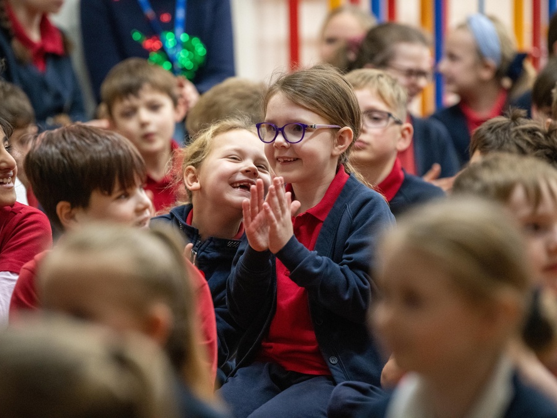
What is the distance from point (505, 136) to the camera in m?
4.05

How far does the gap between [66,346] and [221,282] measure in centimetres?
249

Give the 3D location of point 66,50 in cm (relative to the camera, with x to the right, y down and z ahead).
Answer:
(-111, -83, 773)

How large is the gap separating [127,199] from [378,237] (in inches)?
35.0

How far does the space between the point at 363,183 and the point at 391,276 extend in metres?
1.96

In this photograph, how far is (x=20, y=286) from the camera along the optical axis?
11.5 feet

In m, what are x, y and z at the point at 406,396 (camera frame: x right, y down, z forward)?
(0.21, 0.30, 2.38)

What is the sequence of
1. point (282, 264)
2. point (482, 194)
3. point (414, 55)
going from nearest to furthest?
point (482, 194)
point (282, 264)
point (414, 55)

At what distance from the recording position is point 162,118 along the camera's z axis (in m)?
6.53

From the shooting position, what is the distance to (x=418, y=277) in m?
2.16

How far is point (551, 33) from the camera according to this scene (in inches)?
300

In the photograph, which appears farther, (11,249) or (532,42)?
(532,42)

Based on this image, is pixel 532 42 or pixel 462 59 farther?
pixel 532 42

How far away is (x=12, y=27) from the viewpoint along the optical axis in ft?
23.2

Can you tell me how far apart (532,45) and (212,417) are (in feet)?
27.3

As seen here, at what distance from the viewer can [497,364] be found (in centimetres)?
226

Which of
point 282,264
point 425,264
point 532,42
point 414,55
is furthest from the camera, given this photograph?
point 532,42

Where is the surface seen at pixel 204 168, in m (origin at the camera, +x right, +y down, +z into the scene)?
(-0.22, -0.12, 4.48)

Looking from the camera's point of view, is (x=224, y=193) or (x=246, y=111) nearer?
(x=224, y=193)

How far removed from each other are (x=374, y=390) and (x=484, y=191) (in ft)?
2.45

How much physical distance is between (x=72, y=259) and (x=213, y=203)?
82.3 inches

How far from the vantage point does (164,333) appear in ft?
7.90

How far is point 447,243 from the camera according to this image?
2.14 meters
